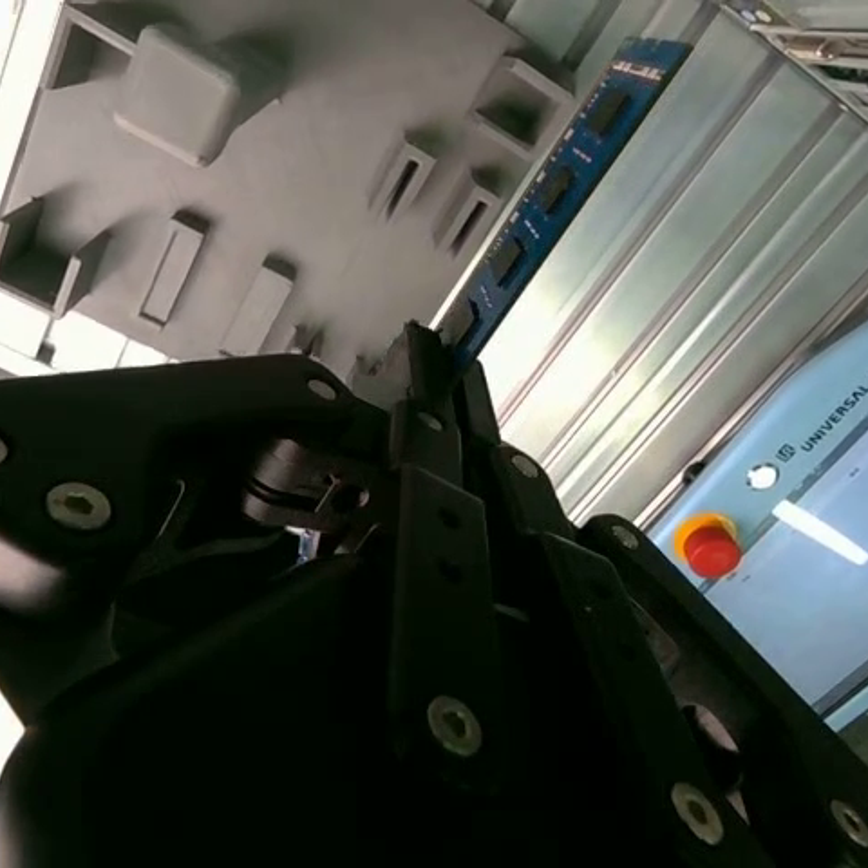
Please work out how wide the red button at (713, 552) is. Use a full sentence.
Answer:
The breadth of the red button at (713, 552) is about 25 millimeters.
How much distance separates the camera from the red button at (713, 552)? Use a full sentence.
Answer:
The distance between the lens and the red button at (713, 552) is 395 millimeters.
